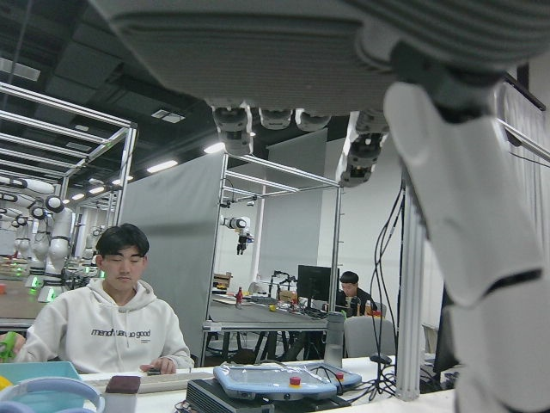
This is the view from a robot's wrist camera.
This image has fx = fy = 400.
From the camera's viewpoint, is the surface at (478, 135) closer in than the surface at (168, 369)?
yes
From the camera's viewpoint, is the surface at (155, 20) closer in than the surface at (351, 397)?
yes
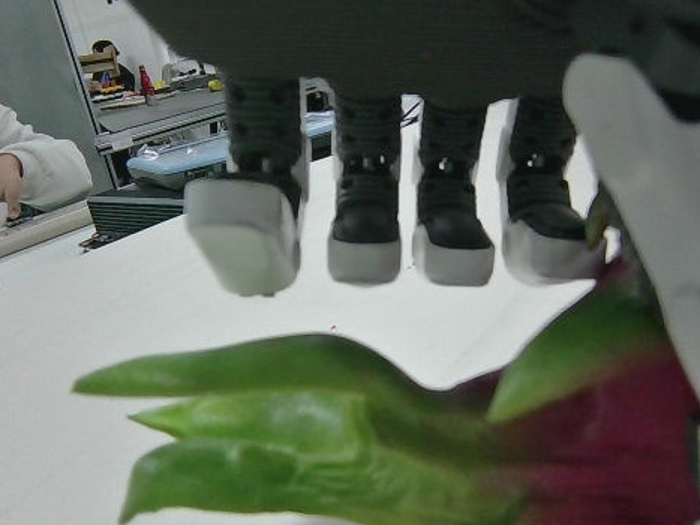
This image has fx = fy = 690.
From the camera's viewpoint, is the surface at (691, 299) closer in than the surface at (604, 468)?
yes
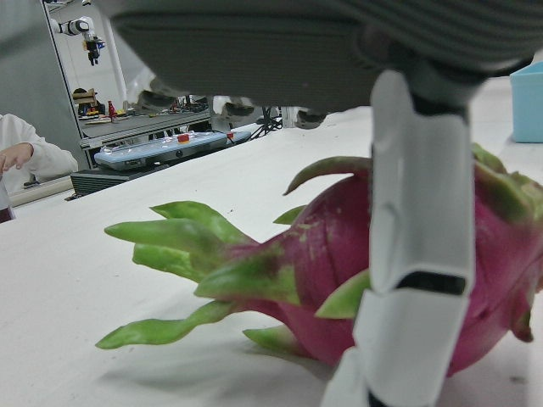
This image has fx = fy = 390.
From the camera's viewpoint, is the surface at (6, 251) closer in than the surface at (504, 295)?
no
